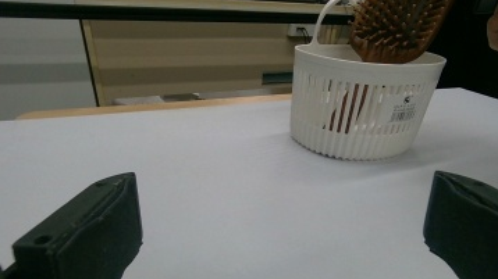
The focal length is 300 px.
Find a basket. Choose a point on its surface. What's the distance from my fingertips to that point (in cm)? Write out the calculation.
Where the fingertips would meet: at (275, 185), depth ≈ 11.4 cm
Basket: at (365, 103), depth ≈ 28.3 cm
Forward = object depth − fingertip depth = 28.3 − 11.4 = 16.9 cm
Right of the fingertips ≈ 9.9 cm
Down from the fingertips ≈ -6.6 cm
Distance = √(forward² + right² + down²) = √(16.9² + 9.9² + (-6.6)²) = 20.7 cm
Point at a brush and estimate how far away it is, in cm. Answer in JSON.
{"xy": [395, 25], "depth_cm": 30.0}
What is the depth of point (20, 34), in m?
1.098
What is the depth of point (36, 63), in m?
1.158
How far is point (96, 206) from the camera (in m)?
0.072
